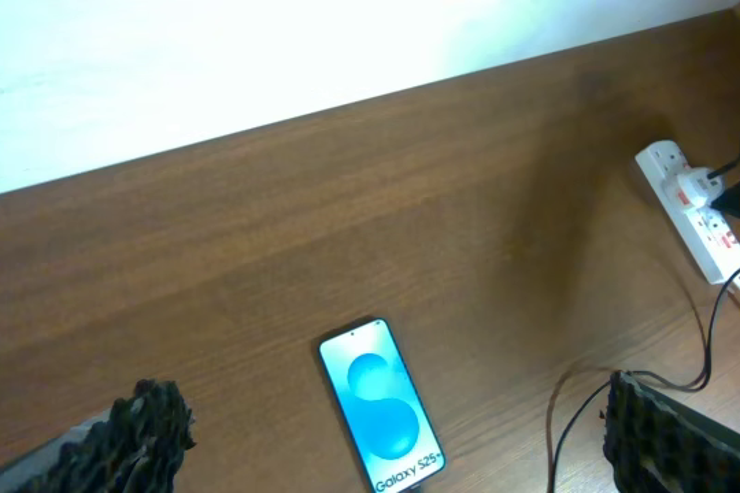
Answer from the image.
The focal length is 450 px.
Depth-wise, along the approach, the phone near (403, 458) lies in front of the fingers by 22.1cm.
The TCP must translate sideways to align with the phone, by 0.3cm to the right.
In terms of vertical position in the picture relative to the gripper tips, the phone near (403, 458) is further down.
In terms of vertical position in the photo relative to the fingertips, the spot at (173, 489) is further down.
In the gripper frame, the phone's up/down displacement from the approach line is 29.5cm down.
